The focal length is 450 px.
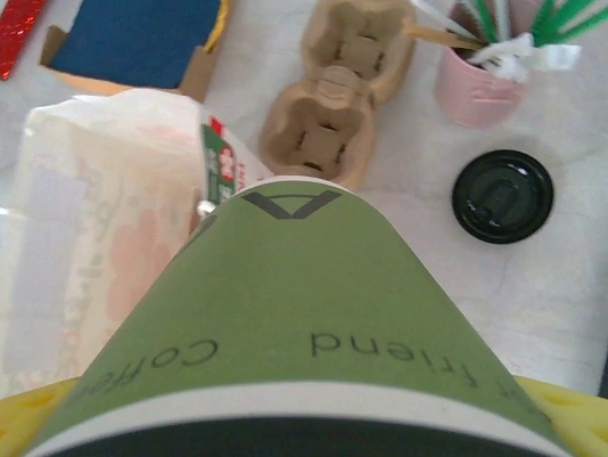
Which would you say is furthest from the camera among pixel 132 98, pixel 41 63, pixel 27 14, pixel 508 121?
pixel 27 14

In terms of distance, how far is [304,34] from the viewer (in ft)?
1.502

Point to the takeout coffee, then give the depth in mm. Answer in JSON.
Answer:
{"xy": [295, 321], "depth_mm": 59}

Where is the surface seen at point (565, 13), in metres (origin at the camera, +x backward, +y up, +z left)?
(-0.363, 0.172, -0.209)

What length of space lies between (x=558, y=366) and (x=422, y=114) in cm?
29.2

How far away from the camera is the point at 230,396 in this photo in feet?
0.154

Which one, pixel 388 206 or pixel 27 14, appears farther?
pixel 27 14

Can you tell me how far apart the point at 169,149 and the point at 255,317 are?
32.8 centimetres

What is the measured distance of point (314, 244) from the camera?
0.085 m

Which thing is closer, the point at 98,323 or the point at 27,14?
the point at 98,323

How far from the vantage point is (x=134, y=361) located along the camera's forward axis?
0.057m

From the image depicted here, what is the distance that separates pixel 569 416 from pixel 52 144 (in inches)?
12.36

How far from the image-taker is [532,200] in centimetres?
43.7

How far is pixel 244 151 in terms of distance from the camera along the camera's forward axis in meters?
0.333

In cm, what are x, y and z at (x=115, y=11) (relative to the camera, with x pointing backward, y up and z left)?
(-57.2, 28.2, 24.5)

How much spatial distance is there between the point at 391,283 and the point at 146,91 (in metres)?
0.230

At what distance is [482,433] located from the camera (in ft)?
0.151

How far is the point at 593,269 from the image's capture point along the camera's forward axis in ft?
1.456

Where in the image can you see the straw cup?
[489, 75]
